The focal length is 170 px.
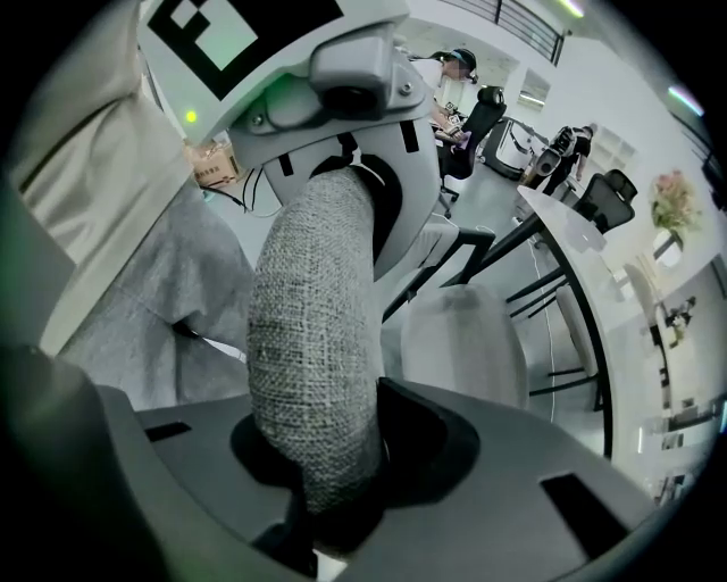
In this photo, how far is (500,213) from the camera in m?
1.609

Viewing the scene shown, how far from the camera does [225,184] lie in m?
1.738

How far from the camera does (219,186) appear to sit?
1.743 m

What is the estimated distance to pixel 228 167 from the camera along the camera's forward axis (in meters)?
1.573

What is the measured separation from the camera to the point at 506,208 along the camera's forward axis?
5.558 ft

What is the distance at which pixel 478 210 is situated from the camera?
1551 mm
